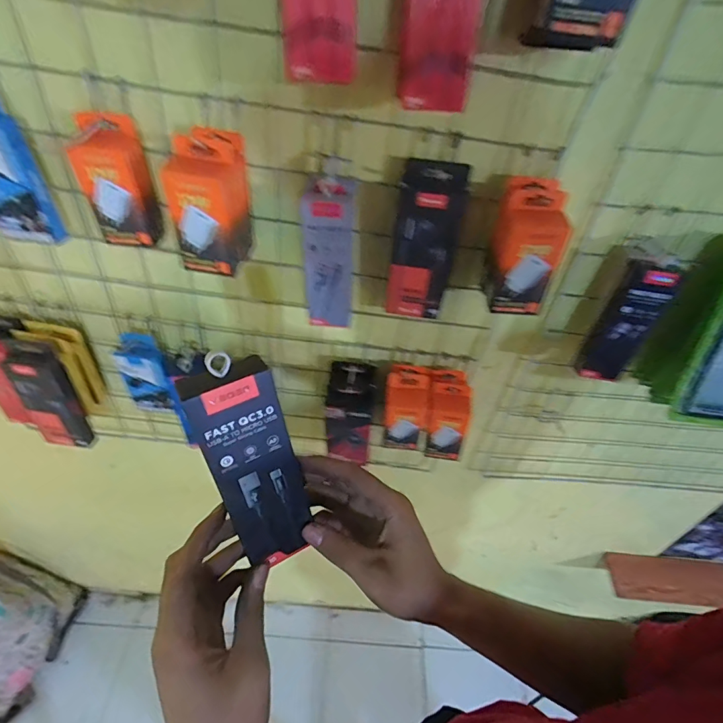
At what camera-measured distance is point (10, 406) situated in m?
0.613

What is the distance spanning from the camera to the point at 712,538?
37.83 inches

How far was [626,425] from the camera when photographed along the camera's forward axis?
2.310 feet

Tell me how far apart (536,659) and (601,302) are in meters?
0.408

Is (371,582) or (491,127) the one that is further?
(491,127)

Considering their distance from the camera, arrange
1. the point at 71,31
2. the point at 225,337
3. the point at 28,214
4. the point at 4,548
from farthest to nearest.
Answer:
the point at 4,548 > the point at 225,337 > the point at 28,214 > the point at 71,31

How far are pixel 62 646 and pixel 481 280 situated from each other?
1.535 metres

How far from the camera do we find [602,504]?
2.893ft

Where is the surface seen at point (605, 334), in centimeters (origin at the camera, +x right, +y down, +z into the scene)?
(29.2, -3.3, 50.5)

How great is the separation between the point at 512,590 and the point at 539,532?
341 mm

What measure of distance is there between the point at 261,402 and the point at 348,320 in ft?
0.893

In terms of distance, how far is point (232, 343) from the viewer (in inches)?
24.42

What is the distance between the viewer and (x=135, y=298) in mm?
572

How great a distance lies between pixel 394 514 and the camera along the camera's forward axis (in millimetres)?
310

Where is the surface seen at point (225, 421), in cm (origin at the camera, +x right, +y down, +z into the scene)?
(-7.8, 3.5, 24.3)

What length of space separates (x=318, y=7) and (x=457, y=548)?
108.9 centimetres

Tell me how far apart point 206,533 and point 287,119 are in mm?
384

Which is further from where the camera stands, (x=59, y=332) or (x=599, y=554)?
(x=599, y=554)

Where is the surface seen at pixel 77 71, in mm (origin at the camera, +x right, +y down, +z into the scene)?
(-268, -273, 398)

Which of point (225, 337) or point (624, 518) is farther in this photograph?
point (624, 518)

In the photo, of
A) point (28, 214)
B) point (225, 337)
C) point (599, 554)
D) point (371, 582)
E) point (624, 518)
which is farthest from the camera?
point (599, 554)

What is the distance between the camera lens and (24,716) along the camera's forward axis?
44.18 inches

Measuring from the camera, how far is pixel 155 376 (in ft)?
2.009
